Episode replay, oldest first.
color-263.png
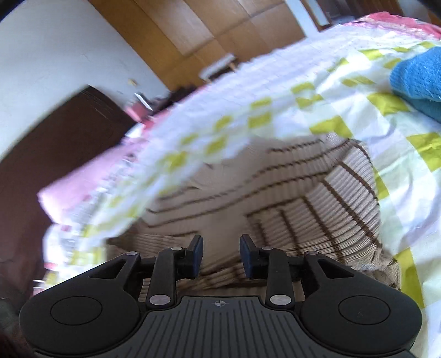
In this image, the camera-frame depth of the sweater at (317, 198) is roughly 0.18 m.
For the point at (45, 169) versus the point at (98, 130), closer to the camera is the point at (45, 169).
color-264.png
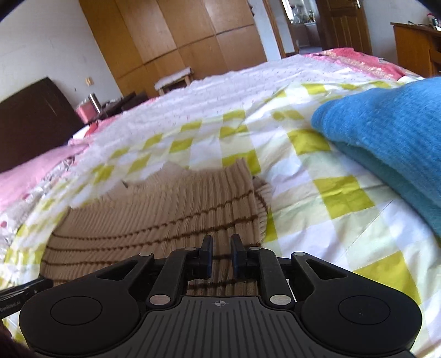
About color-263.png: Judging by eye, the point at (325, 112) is 0.28 m from the camera.
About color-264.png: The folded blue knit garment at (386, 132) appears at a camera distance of 0.12 m.
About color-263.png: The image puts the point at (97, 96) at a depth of 1.25 m.
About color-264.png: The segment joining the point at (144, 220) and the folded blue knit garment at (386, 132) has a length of 0.29 m.
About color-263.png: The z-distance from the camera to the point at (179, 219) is 0.31 m.
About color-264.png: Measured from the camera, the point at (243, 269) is 0.09 m away.
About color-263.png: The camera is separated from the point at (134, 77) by 1.79 m.
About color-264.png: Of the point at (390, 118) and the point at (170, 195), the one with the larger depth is the point at (170, 195).
